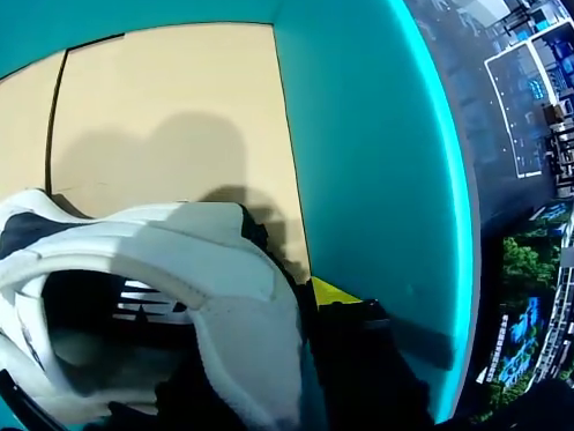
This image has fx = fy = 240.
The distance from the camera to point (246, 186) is 18 centimeters.
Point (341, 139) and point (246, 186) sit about 8 centimeters from each other.
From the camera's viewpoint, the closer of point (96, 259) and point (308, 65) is point (96, 259).
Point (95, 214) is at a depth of 14 centimeters.
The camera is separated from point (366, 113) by 9 centimeters.
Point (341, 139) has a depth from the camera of 12 centimeters.
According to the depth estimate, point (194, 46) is 16 centimeters from the camera.
